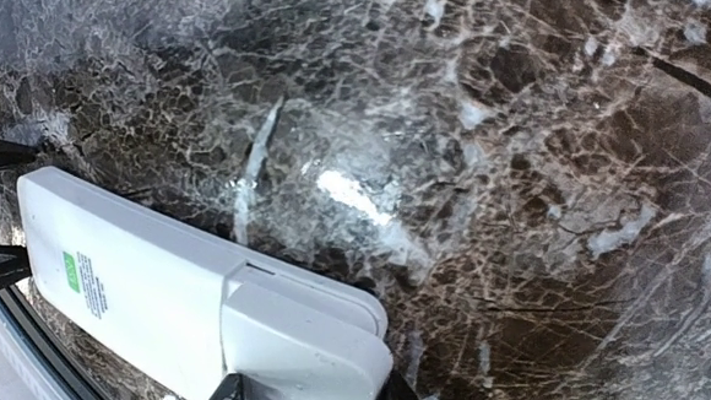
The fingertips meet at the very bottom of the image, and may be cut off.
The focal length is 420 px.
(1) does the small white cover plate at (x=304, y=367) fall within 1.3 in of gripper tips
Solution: yep
